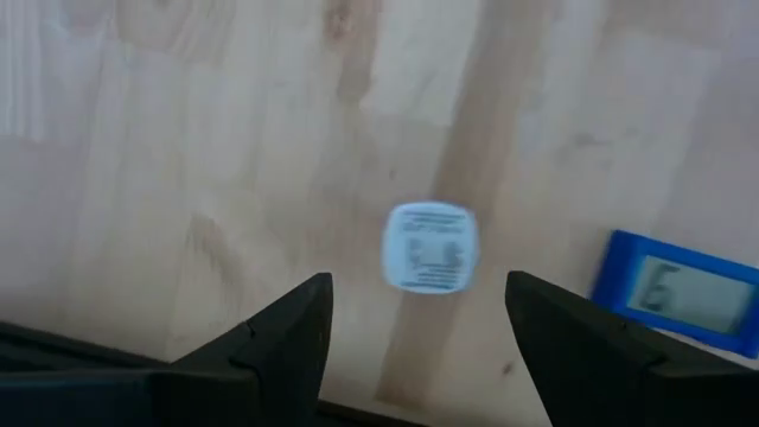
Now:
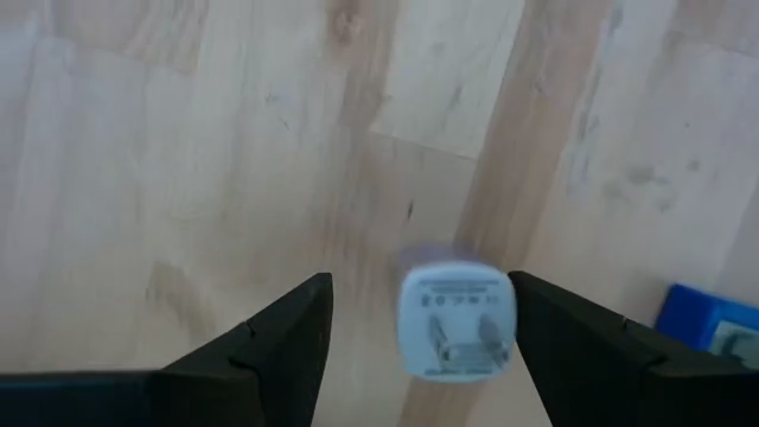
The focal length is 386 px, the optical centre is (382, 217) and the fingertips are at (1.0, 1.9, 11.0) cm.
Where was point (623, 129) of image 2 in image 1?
[568, 101]
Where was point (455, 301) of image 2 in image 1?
[429, 230]
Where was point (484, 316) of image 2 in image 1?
[453, 243]
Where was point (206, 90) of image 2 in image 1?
[232, 79]
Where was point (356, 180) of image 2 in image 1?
[349, 148]
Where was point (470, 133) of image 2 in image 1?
[440, 105]
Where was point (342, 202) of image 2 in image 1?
[338, 167]
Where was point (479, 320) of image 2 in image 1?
[449, 245]
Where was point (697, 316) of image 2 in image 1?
[631, 253]
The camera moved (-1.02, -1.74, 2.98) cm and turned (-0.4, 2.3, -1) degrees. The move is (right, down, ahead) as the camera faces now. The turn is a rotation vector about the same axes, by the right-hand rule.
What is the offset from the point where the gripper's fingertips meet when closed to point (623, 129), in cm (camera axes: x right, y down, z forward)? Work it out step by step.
Same point in image 1: (568, 101)
Lens distortion: small
With the camera's turn undone = (568, 101) rotated by (0.4, -2.3, 1) degrees = (552, 103)
Shift in x = 552 - 623 = -71 px
Pixels from centre = 552 - 382 = 170 px
Depth = (focal length * move right - pixels from centre * move ahead) / shift = (386 * (-1.02) - 170 * 2.98) / (-71) = (-393.72 - 506.6) / (-71) = -900.32 / (-71) = 12.7 cm
Right of the camera = (x - centre x) * depth / focal length = (623 - 382) * 12.7 / 386 = 7.9 cm
Down from the camera = (y - centre y) * depth / focal length = (129 - 217) * 12.7 / 386 = -2.9 cm
From the fingertips = (right, down, depth) - fingertips = (7.9, -2.9, 12.7) - (1.0, 1.9, 11.0) = (6.9, -4.8, 1.7) cm
Between the fingers? no
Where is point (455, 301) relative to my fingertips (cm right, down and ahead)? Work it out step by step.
Same point in image 1: (429, 230)
Lens distortion: small
With the camera's turn undone = (429, 230) rotated by (0.4, -2.3, 1) degrees = (413, 228)
Shift in y = 228 - 301 = -73 px
Pixels from centre = 228 - 217 = 11 px
Depth = (focal length * move down - pixels from centre * move ahead) / shift = (386 * (-1.74) - 11 * 2.98) / (-73) = (-671.64 - 32.78) / (-73) = -704.42 / (-73) = 9.6 cm
Right of the camera = (x - centre x) * depth / focal length = (455 - 382) * 9.6 / 386 = 1.8 cm
Down from the camera = (y - centre y) * depth / focal length = (301 - 217) * 9.6 / 386 = 2.1 cm
From the fingertips = (right, down, depth) - fingertips = (1.8, 2.1, 9.6) - (1.0, 1.9, 11.0) = (0.8, 0.2, -1.4) cm
Between the fingers? yes
